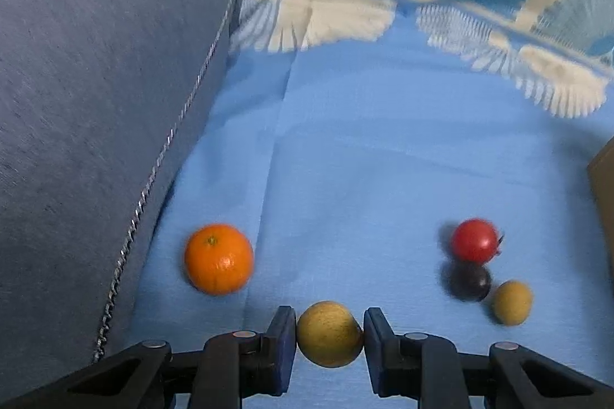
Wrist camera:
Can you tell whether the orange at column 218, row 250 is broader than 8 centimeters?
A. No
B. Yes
A.
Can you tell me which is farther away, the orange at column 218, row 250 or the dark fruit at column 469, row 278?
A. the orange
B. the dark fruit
B.
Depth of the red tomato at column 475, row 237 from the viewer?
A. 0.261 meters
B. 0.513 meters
A.
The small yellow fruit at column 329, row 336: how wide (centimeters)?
2.2 centimeters
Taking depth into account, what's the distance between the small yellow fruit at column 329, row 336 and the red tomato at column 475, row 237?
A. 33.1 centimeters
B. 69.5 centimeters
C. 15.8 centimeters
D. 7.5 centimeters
C.
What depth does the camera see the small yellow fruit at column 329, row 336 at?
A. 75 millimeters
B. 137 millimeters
B.
